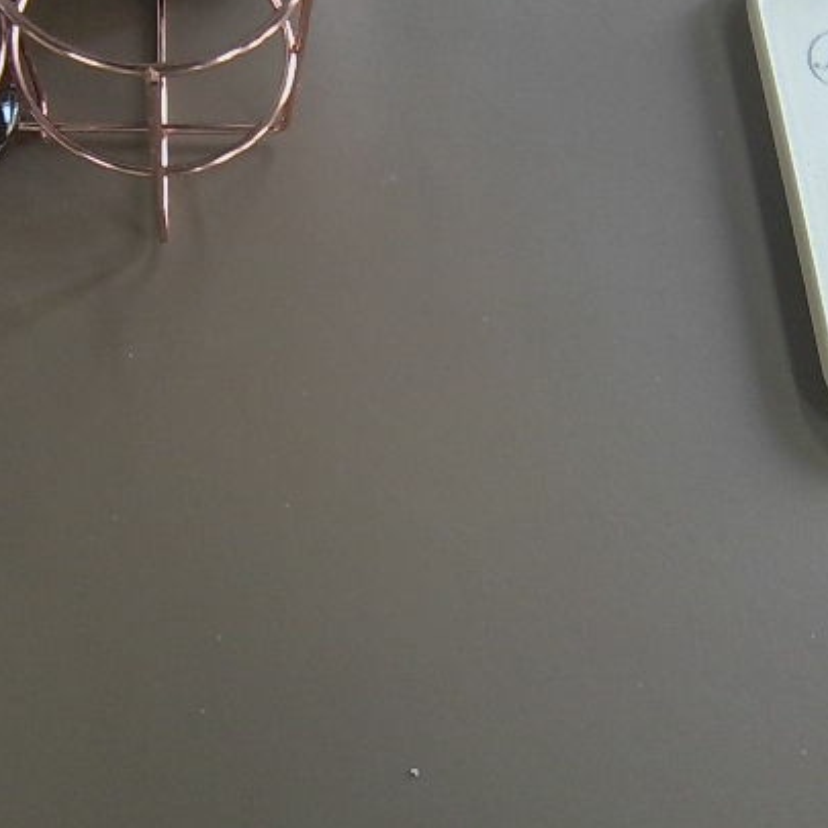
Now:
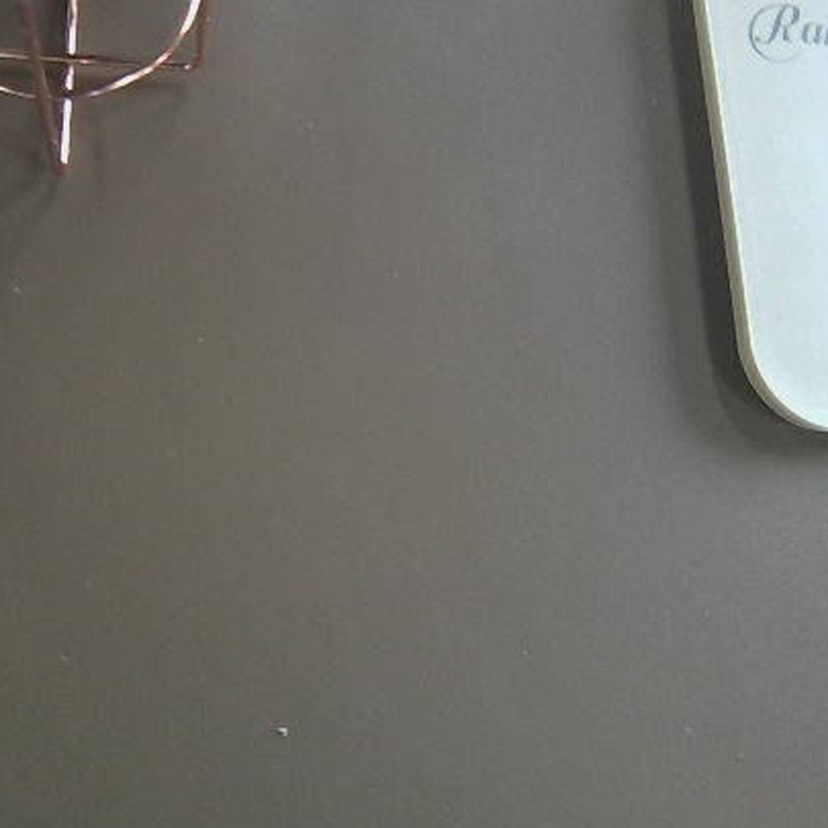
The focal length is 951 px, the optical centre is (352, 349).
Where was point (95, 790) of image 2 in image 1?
out of view
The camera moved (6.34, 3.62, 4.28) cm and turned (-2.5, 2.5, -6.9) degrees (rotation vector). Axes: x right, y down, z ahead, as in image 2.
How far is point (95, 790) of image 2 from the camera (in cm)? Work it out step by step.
In image 1: out of view, so can't triangulate
Estimated depth ≈ 27.1 cm
